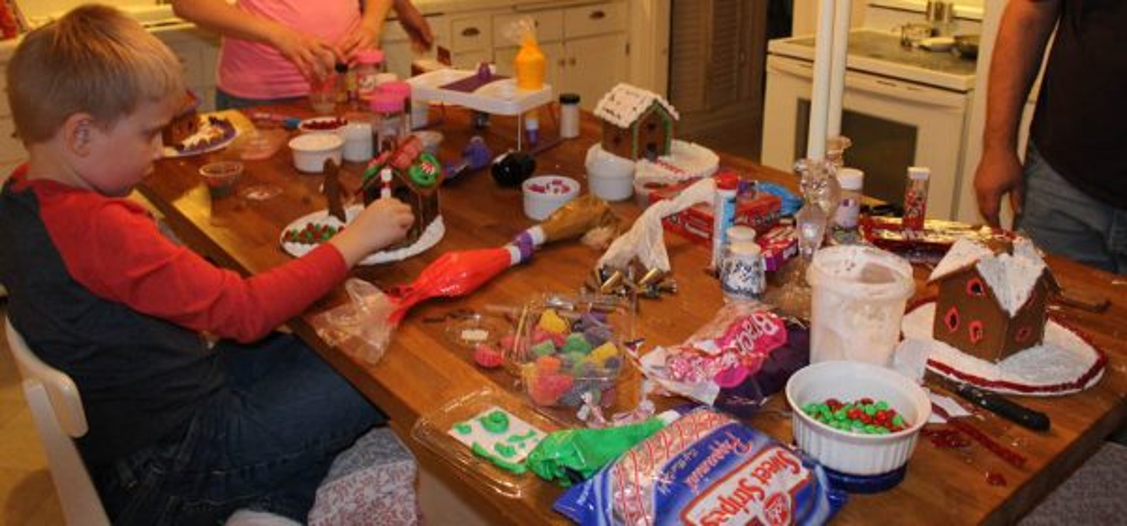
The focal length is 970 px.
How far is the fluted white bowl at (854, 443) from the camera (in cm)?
104.2
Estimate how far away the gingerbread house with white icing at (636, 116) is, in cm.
198.6
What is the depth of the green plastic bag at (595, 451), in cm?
103.0
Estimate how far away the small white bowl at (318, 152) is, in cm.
204.5
